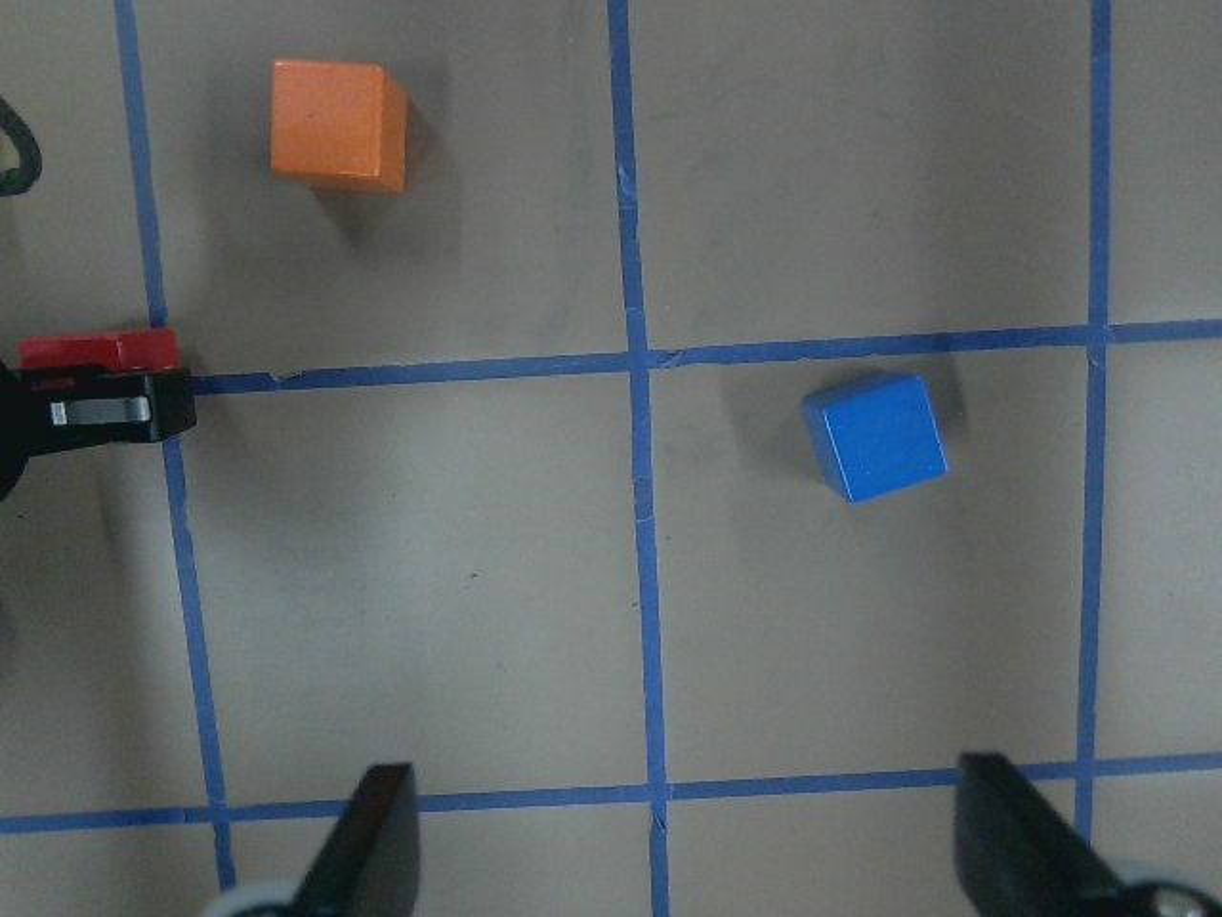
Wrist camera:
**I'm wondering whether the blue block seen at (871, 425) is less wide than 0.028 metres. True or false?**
False

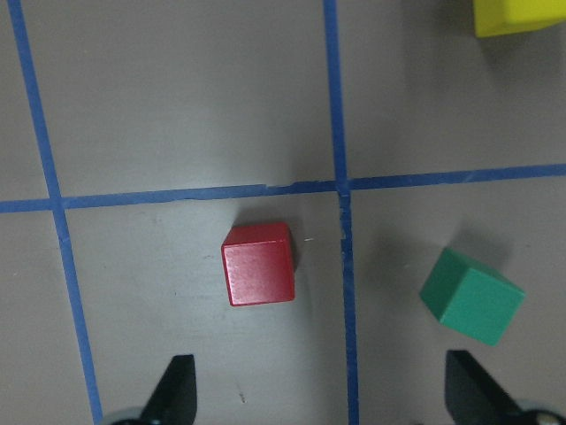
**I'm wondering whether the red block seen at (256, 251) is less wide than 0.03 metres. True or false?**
False

